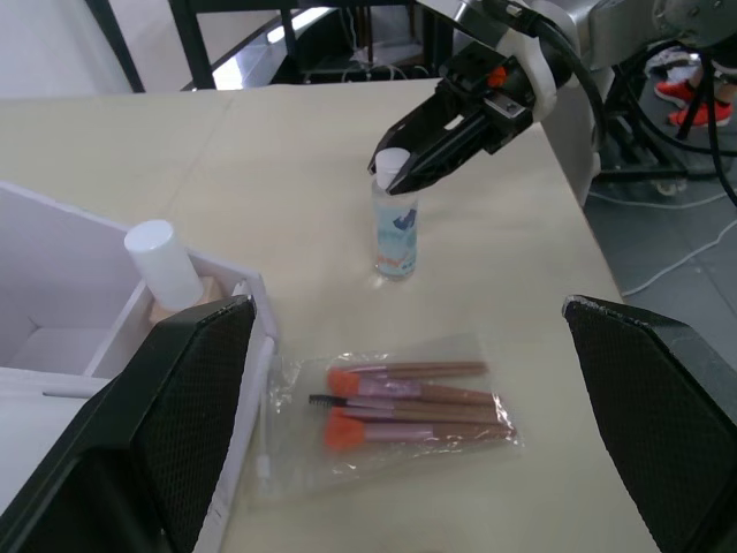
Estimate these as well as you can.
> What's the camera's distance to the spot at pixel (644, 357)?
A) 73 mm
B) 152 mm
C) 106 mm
A)
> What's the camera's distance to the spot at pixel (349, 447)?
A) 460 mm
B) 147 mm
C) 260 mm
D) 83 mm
C)
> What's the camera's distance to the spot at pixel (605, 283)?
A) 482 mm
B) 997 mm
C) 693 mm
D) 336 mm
D)
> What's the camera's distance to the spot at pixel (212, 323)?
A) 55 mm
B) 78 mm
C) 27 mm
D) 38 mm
B)
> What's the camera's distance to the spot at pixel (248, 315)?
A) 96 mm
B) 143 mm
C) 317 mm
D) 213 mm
A)
